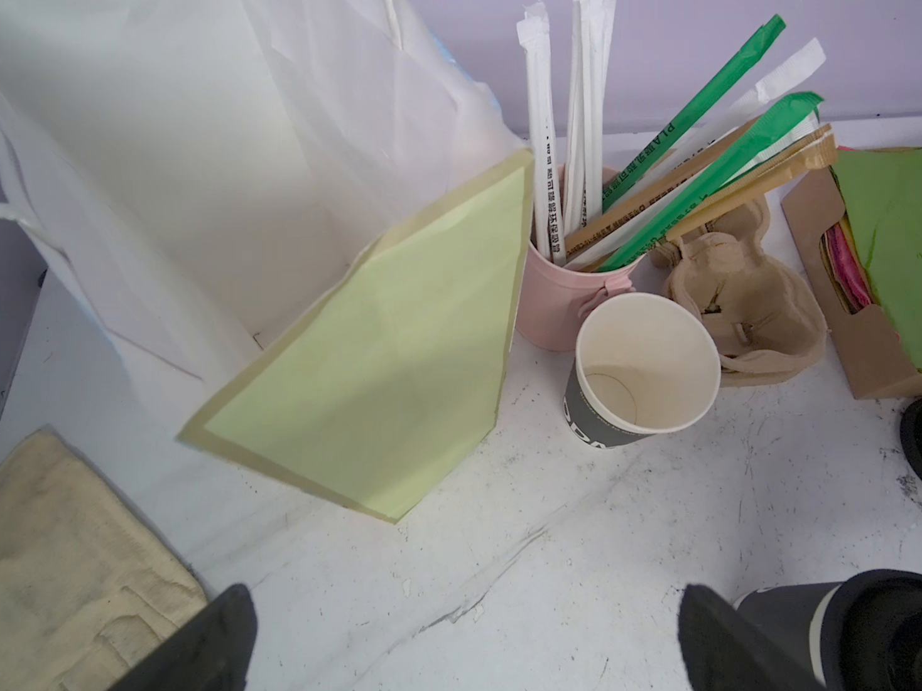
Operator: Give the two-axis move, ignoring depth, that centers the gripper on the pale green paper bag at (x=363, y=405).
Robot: left 36 mm and up 12 mm
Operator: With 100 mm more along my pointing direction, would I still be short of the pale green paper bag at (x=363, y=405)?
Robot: nope
